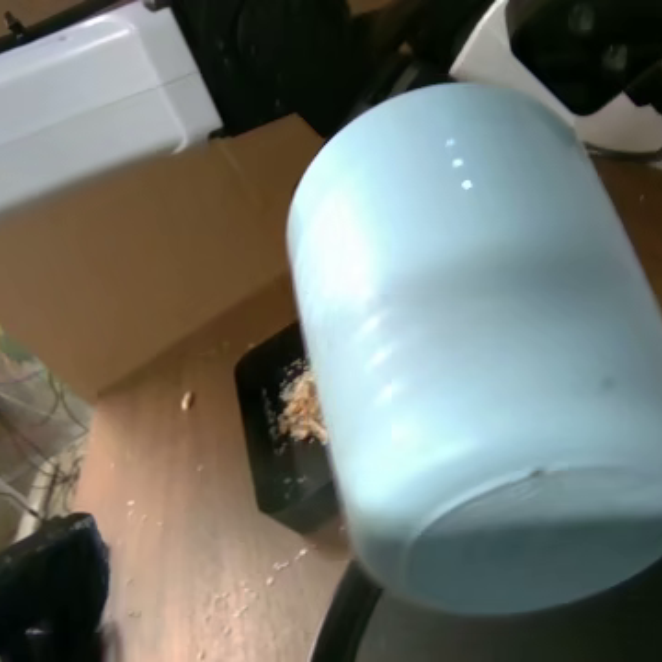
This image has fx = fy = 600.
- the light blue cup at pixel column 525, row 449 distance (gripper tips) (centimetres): 2.9
